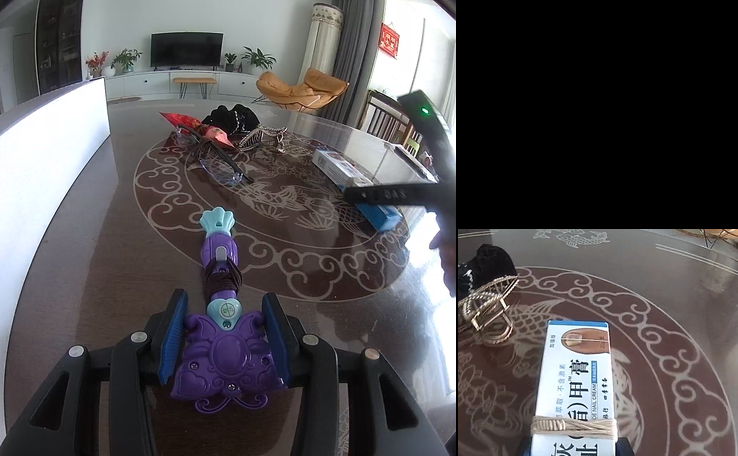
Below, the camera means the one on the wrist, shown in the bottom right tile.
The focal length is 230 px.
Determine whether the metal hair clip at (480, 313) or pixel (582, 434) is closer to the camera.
Pixel (582, 434)
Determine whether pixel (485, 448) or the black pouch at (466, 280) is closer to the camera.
Pixel (485, 448)
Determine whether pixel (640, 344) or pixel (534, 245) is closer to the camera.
Pixel (640, 344)
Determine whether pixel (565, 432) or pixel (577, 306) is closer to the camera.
Pixel (565, 432)
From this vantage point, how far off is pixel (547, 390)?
~118 mm
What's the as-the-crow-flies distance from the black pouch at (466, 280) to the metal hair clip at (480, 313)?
~52 mm
